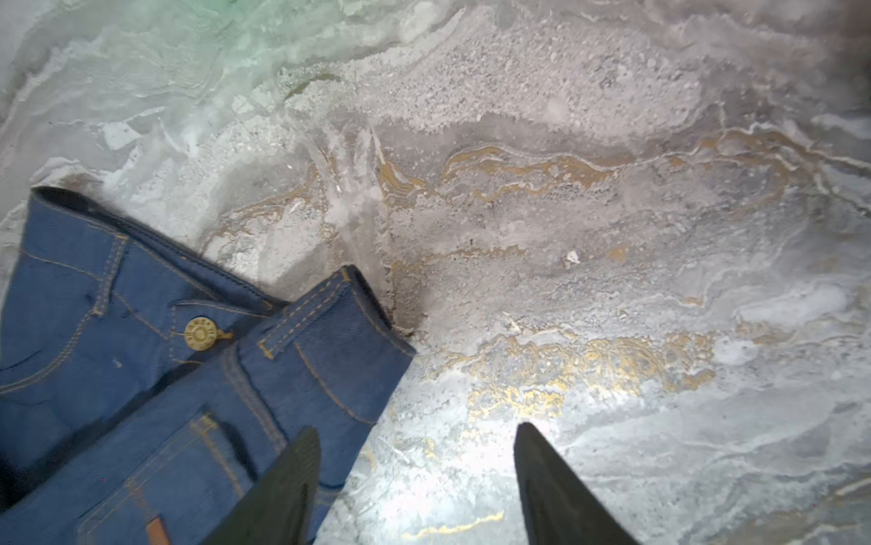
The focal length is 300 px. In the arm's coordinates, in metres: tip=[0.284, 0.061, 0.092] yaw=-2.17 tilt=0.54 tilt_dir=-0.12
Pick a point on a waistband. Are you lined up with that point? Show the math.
Waistband: at (325, 320)
Where the gripper would land: (449, 362)
Gap right in the image ~ -0.060 m
Gap up in the image ~ 0.026 m
Image right, in the arm's axes = (cos(yaw), sin(yaw)) = (cos(-2.17), sin(-2.17)) = (-0.564, -0.826)
Image up, in the arm's axes = (-sin(yaw), cos(yaw)) = (0.826, -0.564)
Move = gap right * image right + gap up * image up = -0.060 * (-0.564, -0.826) + 0.026 * (0.826, -0.564) = (0.055, 0.035) m
New position = tip + move = (0.284, 0.061) + (0.055, 0.035) = (0.339, 0.096) m
Length of the move = sqrt(0.055**2 + 0.035**2) = 0.065 m
Lined up (within 0.02 m)? 0.065 >= 0.02, so no
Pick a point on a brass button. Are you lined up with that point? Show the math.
Brass button: at (200, 334)
Where the gripper would land: (449, 362)
Gap right in the image ~ -0.157 m
Gap up in the image ~ 0.012 m
Image right, in the arm's axes = (cos(yaw), sin(yaw)) = (cos(-2.17), sin(-2.17)) = (-0.564, -0.826)
Image up, in the arm's axes = (-sin(yaw), cos(yaw)) = (0.826, -0.564)
Move = gap right * image right + gap up * image up = -0.157 * (-0.564, -0.826) + 0.012 * (0.826, -0.564) = (0.098, 0.123) m
New position = tip + move = (0.284, 0.061) + (0.098, 0.123) = (0.382, 0.184) m
Length of the move = sqrt(0.098**2 + 0.123**2) = 0.157 m
Lined up (within 0.02 m)? 0.157 >= 0.02, so no
